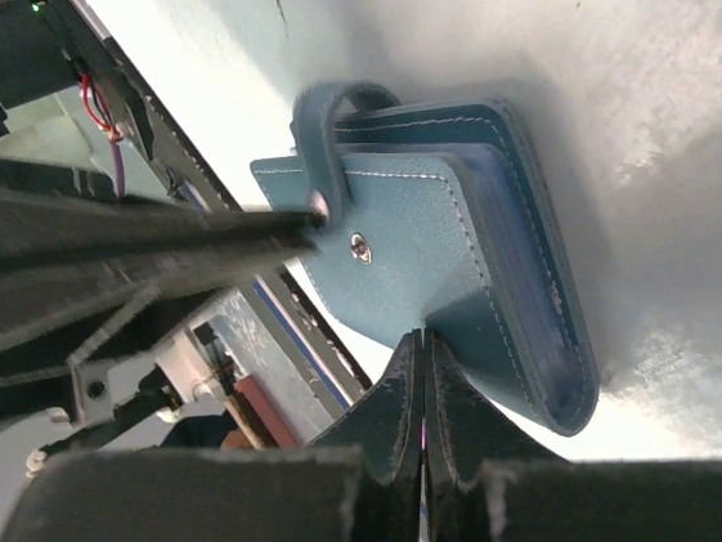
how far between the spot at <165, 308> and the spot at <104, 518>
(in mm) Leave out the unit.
143
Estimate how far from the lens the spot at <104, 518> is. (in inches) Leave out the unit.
1.3
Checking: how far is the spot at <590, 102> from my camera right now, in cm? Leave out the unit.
8.7
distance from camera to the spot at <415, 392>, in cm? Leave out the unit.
9.9
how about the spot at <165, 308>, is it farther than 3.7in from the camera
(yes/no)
yes
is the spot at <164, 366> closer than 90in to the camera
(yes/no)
yes
